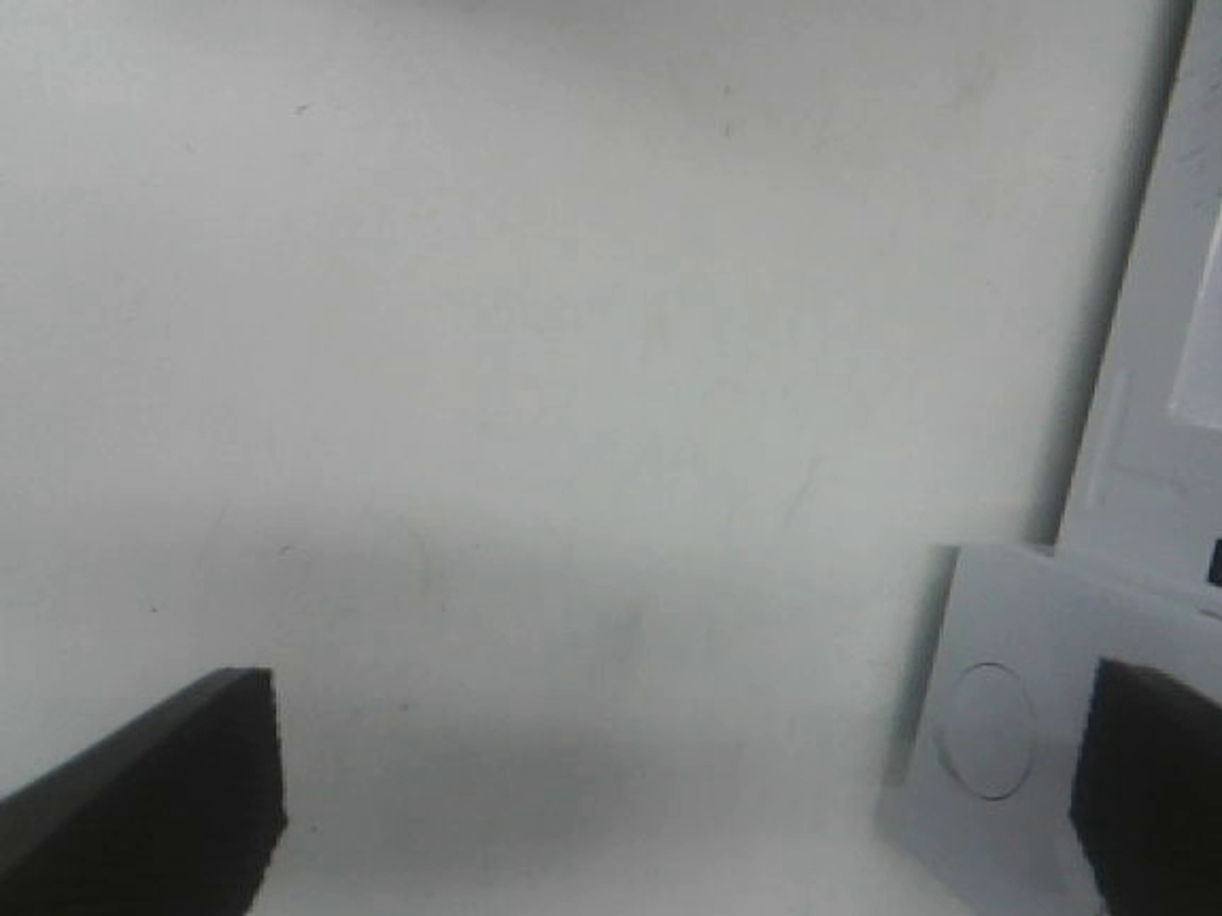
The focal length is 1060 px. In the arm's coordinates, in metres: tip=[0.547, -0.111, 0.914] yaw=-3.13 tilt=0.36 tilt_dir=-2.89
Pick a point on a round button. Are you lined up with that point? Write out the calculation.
Round button: at (989, 721)
Where the gripper would land: (445, 426)
Offset right in the picture ≈ 0.137 m
Offset up in the picture ≈ -0.084 m
Picture right, in the arm's axes = (cos(yaw), sin(yaw)) = (cos(-3.13), sin(-3.13)) = (-1.000, -0.012)
Picture up, in the arm's axes = (-sin(yaw), cos(yaw)) = (0.012, -1.000)
Move = offset right × picture right + offset up × picture up = 0.137 × (-1.000, -0.012) + (-0.084) × (0.012, -1.000) = (-0.138, 0.082) m
New position = tip + move = (0.547, -0.111) + (-0.138, 0.082) = (0.409, -0.029) m
Length of the move = √((-0.138)² + 0.082²) = 0.161 m
Lined up (within 0.02 m)? 0.161 ≥ 0.02, so no
